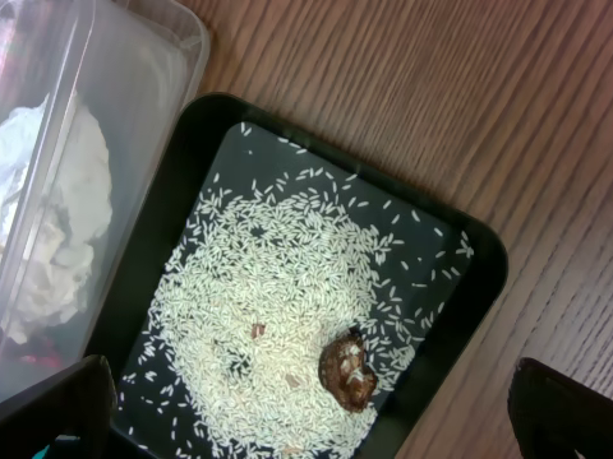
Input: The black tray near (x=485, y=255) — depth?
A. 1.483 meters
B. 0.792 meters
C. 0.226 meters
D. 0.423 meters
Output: C. 0.226 meters
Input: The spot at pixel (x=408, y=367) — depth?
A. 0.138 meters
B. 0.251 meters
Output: B. 0.251 meters
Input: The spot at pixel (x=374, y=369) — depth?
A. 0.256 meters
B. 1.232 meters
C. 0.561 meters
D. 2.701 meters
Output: A. 0.256 meters
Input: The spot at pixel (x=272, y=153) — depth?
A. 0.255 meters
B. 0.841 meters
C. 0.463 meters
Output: A. 0.255 meters
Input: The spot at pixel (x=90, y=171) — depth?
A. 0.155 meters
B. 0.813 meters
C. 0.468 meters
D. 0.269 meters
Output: D. 0.269 meters
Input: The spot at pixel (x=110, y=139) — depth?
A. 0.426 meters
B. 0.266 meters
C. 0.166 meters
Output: B. 0.266 meters
